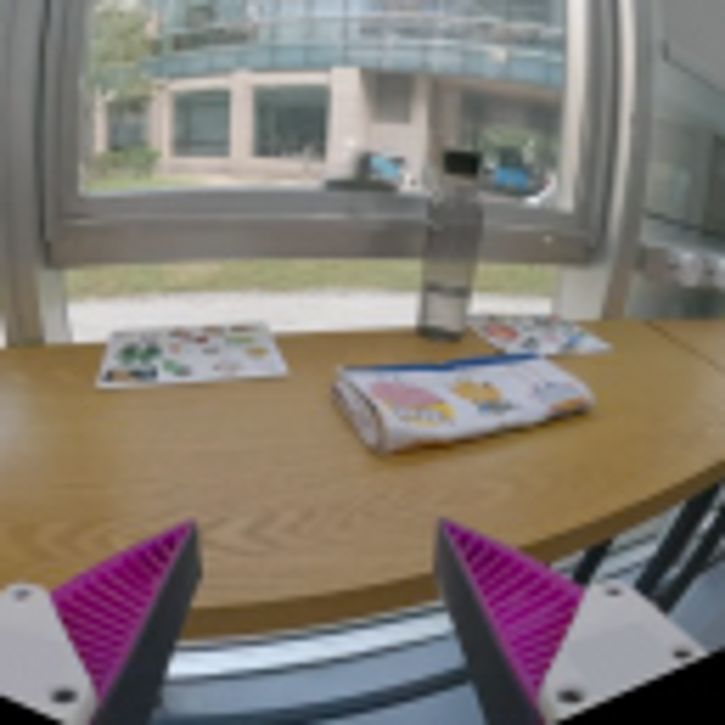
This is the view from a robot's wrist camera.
1. Which object lies further away from the lens, the spot at column 126, row 497 or the spot at column 98, row 53? Reply in plain English.
Of the pair the spot at column 126, row 497 and the spot at column 98, row 53, the one farther out is the spot at column 98, row 53.
2. Which object lies further away from the lens, the spot at column 340, row 452 or the spot at column 570, row 255? Reply in plain English.
Of the pair the spot at column 340, row 452 and the spot at column 570, row 255, the one farther out is the spot at column 570, row 255.
3. Which object lies further away from the lens, the spot at column 115, row 576 or the spot at column 514, row 261? Reply in plain English.
Of the pair the spot at column 115, row 576 and the spot at column 514, row 261, the one farther out is the spot at column 514, row 261.
4. Please report the distance between the lens and the spot at column 210, row 682. [cm] Reply in plain English.
The camera depth at the spot at column 210, row 682 is 92.6 cm.
